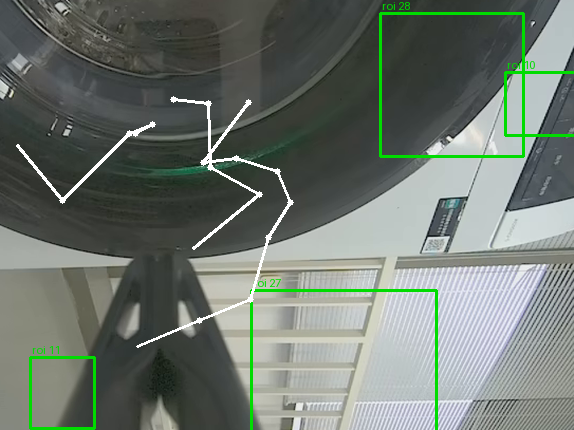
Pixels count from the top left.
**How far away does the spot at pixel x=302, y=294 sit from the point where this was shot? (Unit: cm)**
159

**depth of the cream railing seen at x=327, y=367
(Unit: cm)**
173

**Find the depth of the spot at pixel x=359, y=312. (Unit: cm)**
166

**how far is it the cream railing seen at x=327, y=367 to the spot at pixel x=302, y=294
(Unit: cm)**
29

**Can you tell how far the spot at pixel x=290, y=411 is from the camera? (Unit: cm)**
188

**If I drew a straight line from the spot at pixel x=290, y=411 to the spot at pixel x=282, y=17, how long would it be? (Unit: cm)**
174

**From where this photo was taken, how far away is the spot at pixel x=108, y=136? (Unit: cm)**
36

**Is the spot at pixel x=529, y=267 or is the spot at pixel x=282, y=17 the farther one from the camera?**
spot at pixel x=529, y=267

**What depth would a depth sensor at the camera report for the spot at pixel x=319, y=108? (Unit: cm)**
36

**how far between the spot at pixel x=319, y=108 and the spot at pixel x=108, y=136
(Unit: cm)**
15

